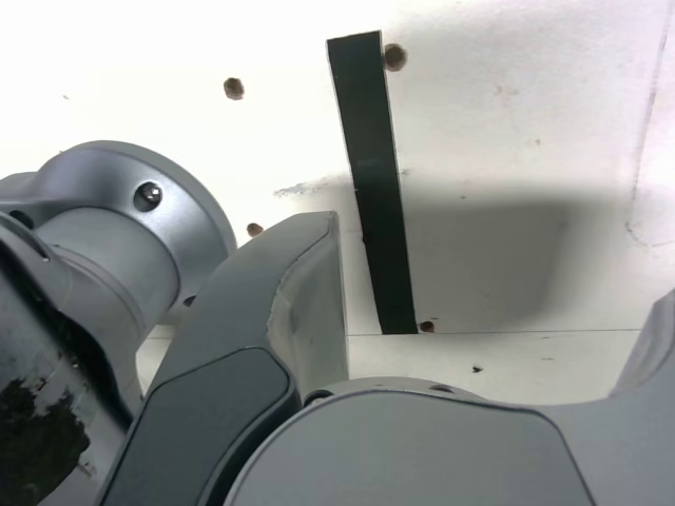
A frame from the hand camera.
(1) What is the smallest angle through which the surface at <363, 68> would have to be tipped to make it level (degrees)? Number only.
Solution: 0
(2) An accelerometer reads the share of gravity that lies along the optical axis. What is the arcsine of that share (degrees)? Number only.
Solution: 54
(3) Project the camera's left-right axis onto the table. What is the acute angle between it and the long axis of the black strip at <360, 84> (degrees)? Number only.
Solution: 79
